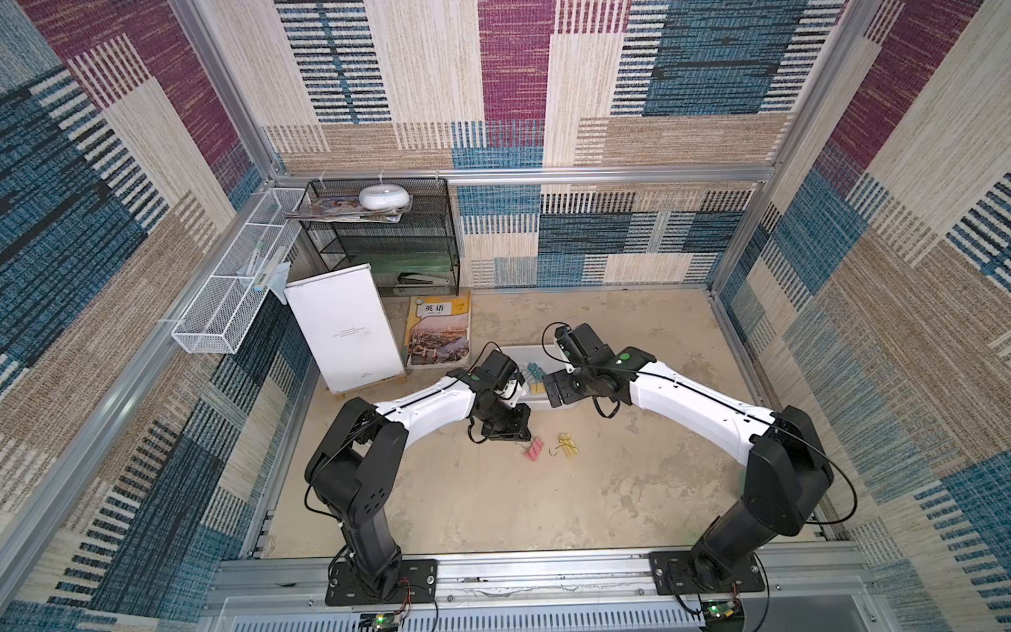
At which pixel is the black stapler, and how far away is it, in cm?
(408, 277), 112.4 cm
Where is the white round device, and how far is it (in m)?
(385, 197), 0.877 m
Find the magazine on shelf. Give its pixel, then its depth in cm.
(349, 209), 91.7 cm
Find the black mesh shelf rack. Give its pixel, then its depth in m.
(414, 255), 1.115 m
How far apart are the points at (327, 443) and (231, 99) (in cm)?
75.0
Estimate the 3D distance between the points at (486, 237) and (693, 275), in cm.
65.5
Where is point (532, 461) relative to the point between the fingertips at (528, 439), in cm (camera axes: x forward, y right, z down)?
0.5, 0.7, 4.9
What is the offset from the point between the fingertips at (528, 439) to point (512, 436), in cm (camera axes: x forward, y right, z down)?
-7.3, -3.6, -2.6
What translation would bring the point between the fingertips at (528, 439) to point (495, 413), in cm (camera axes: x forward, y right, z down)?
-10.9, -6.9, -8.0
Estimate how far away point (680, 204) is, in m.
1.055
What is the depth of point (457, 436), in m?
0.935
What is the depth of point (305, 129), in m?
0.878
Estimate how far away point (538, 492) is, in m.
0.863
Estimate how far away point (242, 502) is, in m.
0.840
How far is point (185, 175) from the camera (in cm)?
70.7
